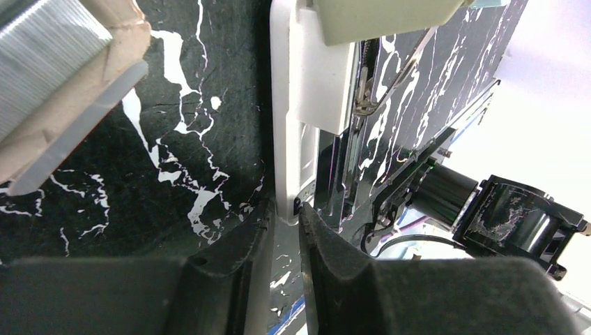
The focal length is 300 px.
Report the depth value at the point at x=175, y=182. about 10.2 cm
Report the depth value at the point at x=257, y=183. about 13.7 cm
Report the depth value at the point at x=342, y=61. about 9.8 cm
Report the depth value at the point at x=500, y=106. about 52.6 cm
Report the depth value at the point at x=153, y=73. about 8.0 cm
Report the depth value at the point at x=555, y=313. about 3.1 cm
